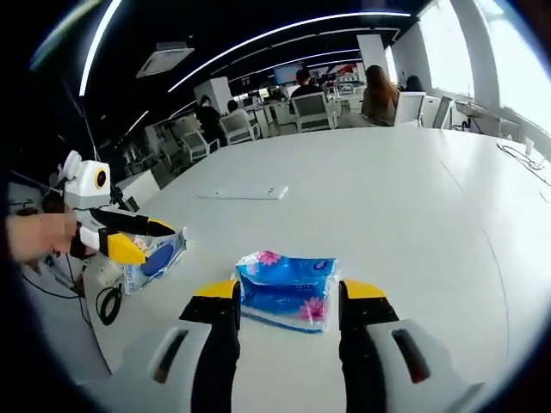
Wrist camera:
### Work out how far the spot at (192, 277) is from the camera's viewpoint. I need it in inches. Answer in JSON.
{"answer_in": 11.3}

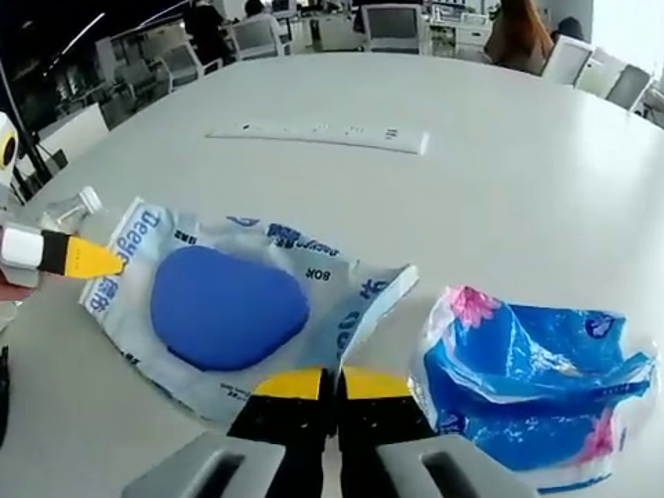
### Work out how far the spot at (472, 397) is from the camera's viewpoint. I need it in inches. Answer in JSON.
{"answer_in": 3.9}

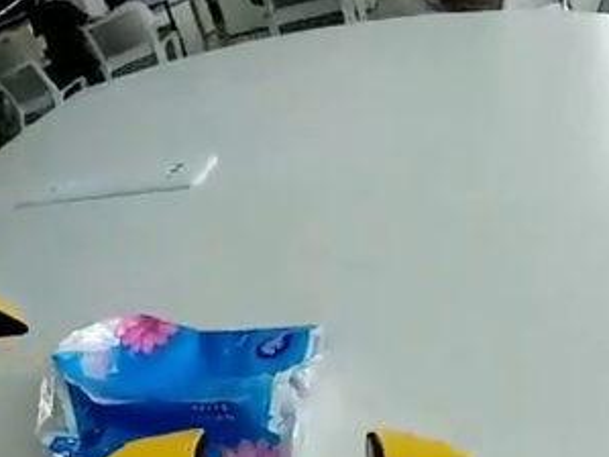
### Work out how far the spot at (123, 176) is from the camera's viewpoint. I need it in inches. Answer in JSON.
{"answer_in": 17.8}

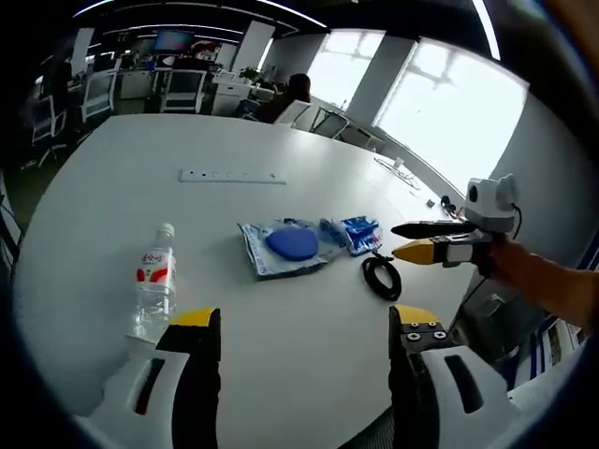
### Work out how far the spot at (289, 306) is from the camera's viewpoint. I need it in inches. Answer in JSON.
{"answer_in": 11.2}

